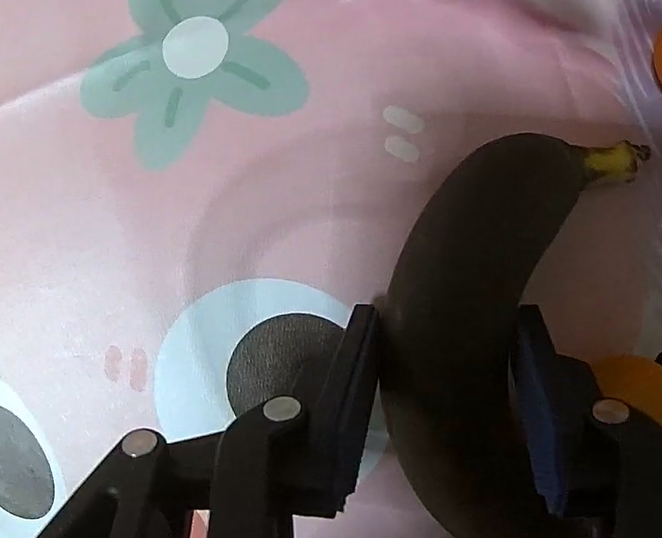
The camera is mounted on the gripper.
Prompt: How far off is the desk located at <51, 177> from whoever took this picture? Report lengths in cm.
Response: About 12.9 cm

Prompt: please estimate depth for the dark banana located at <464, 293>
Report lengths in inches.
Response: About 4.2 in

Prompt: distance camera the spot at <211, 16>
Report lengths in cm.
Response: About 13.1 cm

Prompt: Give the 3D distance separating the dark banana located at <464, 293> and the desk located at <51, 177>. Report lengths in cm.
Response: About 12.4 cm

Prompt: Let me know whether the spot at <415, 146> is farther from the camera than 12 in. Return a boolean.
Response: False

